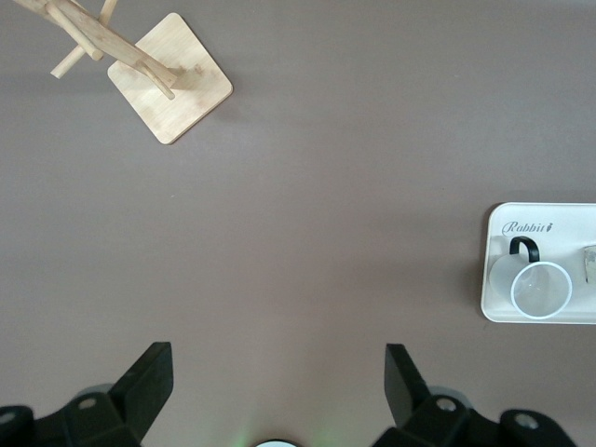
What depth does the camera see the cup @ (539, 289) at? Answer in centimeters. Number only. 63.7
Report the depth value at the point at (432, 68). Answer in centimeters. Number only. 60.5
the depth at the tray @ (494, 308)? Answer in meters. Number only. 0.658
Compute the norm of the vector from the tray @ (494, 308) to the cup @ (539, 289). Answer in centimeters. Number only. 8.4
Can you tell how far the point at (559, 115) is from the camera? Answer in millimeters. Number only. 609
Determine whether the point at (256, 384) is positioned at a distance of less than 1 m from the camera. yes
